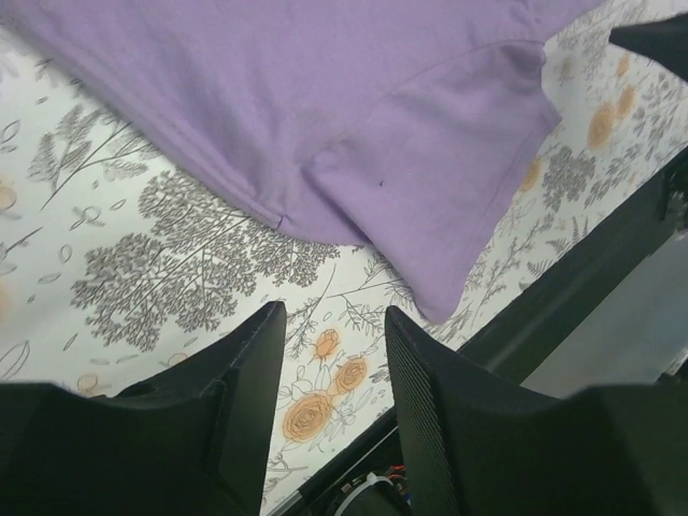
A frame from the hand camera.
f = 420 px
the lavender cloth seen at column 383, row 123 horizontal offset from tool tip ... right by 2.8 cm
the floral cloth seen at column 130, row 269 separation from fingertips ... 10.3 cm
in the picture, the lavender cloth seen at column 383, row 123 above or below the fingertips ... above
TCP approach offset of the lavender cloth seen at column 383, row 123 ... 13.6 cm
